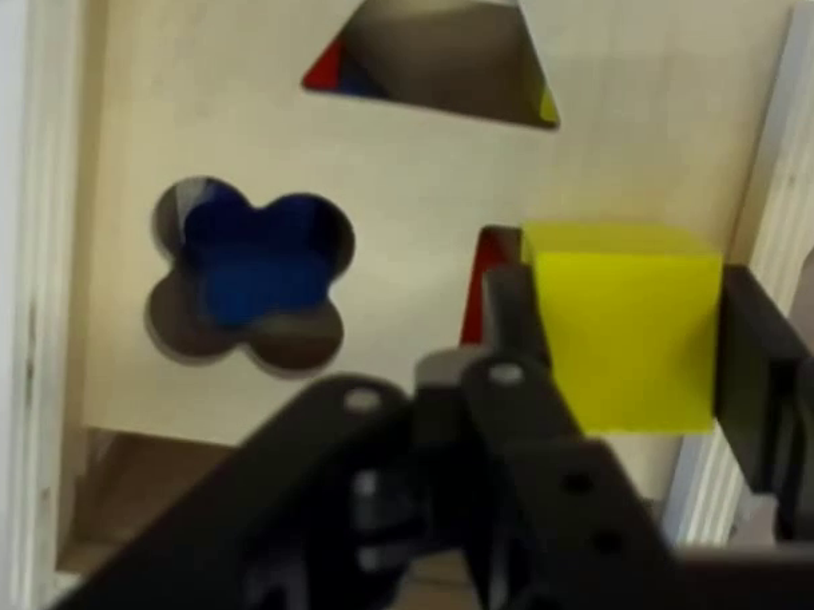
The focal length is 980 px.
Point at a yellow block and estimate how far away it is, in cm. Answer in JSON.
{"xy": [628, 339], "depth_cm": 15.1}
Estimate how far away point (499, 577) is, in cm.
10.6
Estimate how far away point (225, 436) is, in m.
0.195
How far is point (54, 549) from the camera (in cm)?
18.6
